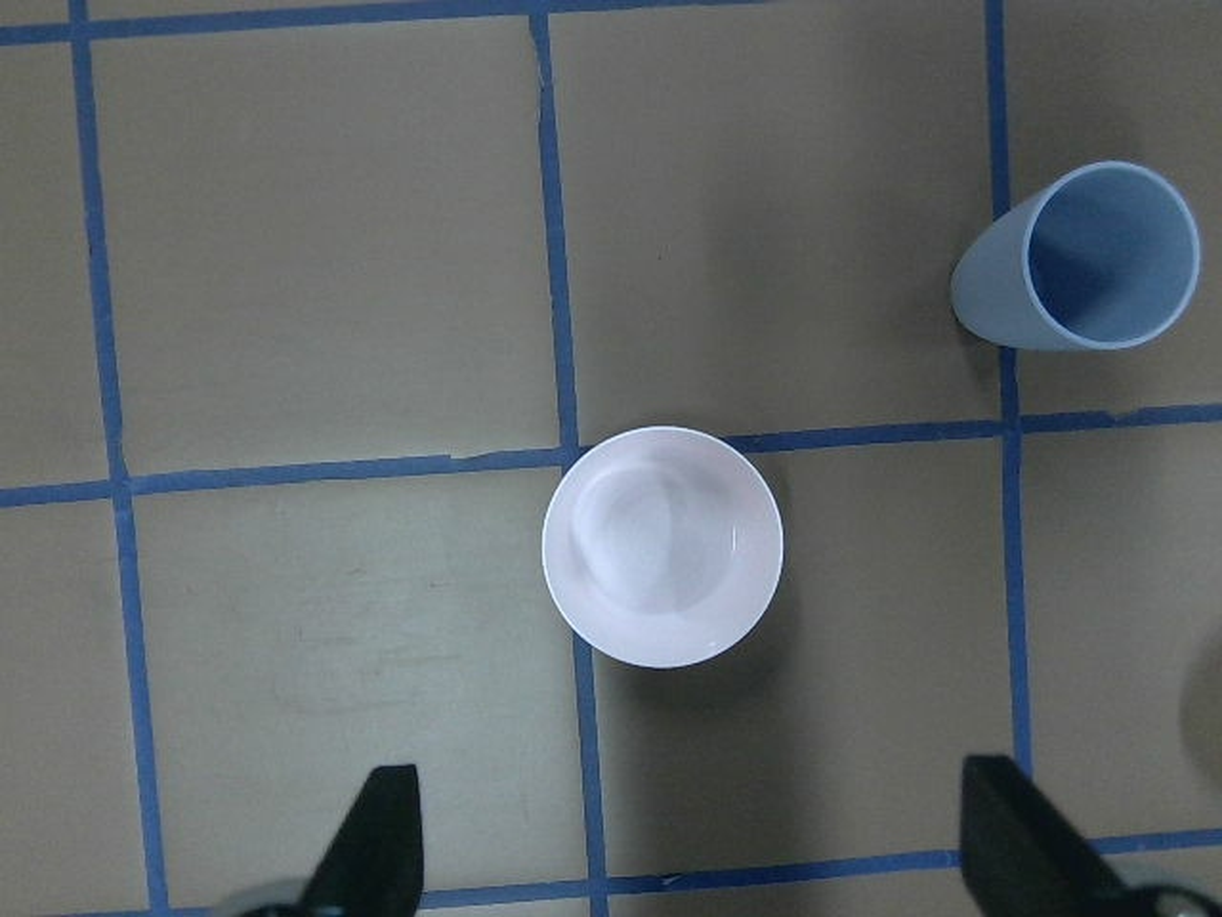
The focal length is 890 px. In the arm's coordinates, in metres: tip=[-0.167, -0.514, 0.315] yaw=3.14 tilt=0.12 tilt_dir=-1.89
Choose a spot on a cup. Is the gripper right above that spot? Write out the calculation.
Cup: pixel (1093, 266)
Where the gripper would land: (623, 566)
Error right in the image ≈ 0.234 m
Error up in the image ≈ 0.148 m
Image right, in the arm's axes = (cos(yaw), sin(yaw)) = (cos(3.14), sin(3.14)) = (-1.000, 0.002)
Image up, in the arm's axes = (-sin(yaw), cos(yaw)) = (-0.002, -1.000)
Move = error right × image right + error up × image up = 0.234 × (-1.000, 0.002) + 0.148 × (-0.002, -1.000) = (-0.234, -0.148) m
New position = tip + move = (-0.167, -0.514) + (-0.234, -0.148) = (-0.401, -0.662) m
Distance to move = √((-0.234)² + (-0.148)²) = 0.277 m
Lined up (within 0.02 m)? 0.277 ≥ 0.02, so no
